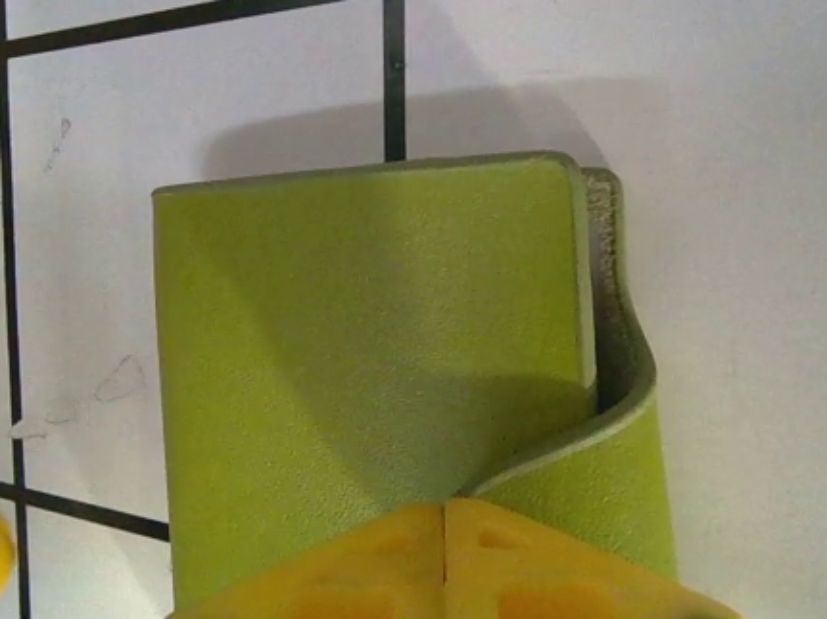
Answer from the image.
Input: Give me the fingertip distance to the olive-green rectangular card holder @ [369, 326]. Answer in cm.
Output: 3.1 cm
